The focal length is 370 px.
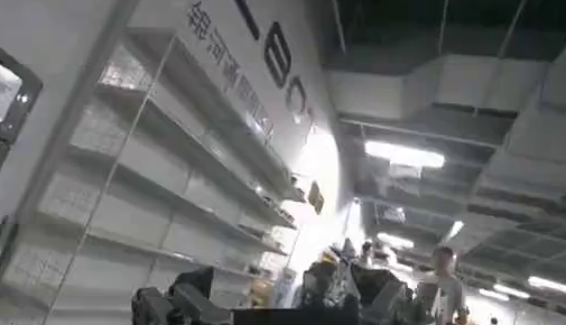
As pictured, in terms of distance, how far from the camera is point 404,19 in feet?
16.56

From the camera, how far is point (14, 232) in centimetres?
155.0

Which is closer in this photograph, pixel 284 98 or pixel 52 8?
pixel 52 8

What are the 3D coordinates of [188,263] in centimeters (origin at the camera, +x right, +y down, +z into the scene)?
(-80.1, 86.2, 307.8)

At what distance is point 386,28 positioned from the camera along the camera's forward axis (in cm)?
521.4

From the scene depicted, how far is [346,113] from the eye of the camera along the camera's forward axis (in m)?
6.29

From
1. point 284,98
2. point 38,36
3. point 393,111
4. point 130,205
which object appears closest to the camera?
point 38,36

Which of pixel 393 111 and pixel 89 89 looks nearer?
pixel 89 89

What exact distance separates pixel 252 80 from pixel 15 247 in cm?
230.7

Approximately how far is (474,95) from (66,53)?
5.35 m

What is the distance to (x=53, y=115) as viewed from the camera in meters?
1.68

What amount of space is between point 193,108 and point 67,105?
942 mm

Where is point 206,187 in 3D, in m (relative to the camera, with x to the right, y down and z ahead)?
(-0.641, 0.214, 3.093)

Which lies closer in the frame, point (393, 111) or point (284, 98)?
point (284, 98)

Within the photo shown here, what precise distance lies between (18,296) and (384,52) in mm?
4779

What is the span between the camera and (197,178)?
115.89 inches

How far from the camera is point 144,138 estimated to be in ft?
7.58

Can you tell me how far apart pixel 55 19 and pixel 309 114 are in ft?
12.09

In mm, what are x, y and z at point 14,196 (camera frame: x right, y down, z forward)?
(-1173, 148, 1554)

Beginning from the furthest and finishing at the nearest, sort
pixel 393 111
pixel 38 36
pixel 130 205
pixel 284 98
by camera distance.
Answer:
pixel 393 111 → pixel 284 98 → pixel 130 205 → pixel 38 36

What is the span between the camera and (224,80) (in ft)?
9.64

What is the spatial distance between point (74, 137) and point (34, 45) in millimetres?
427

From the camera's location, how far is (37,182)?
163.6cm
